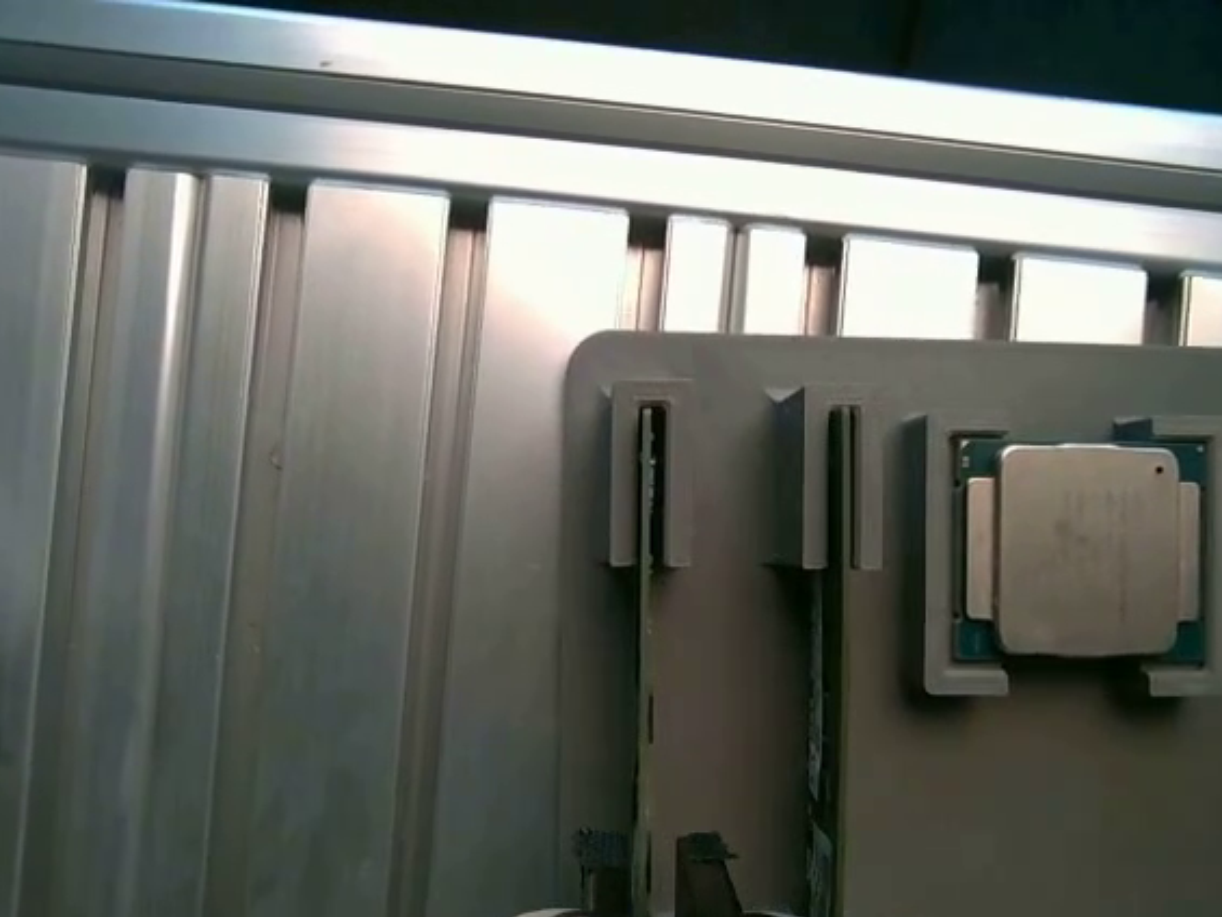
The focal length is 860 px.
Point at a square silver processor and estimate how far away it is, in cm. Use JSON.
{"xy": [1086, 561], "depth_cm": 17.0}
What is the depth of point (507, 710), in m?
0.186
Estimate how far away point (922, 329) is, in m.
0.191
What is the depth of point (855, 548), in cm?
16.0
